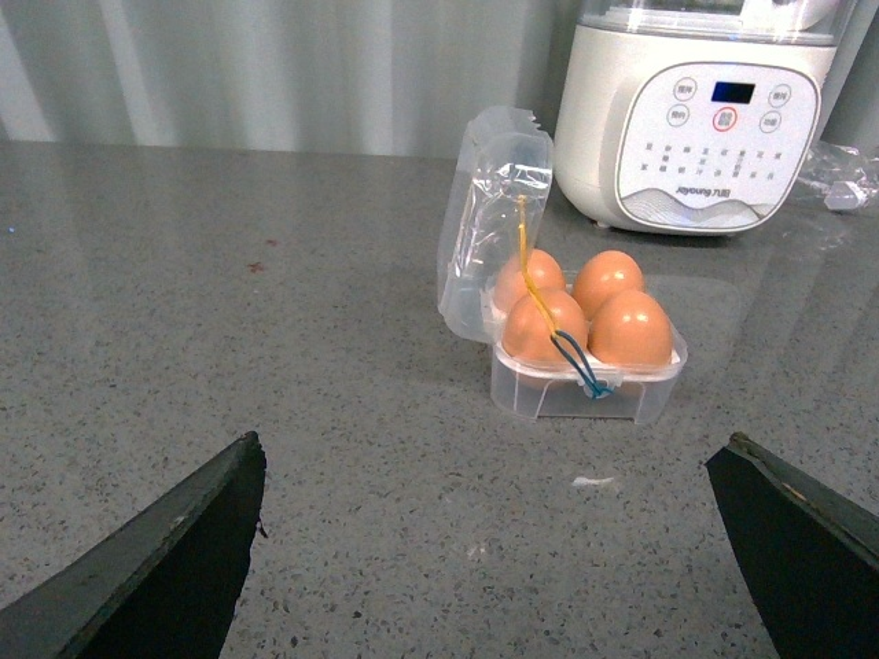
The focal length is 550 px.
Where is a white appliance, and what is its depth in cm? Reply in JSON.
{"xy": [688, 117], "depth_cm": 42.4}
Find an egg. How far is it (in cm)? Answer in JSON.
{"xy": [629, 330], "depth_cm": 26.6}
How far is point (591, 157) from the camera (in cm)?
47.7
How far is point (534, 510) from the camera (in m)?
0.234
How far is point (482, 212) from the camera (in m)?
0.233
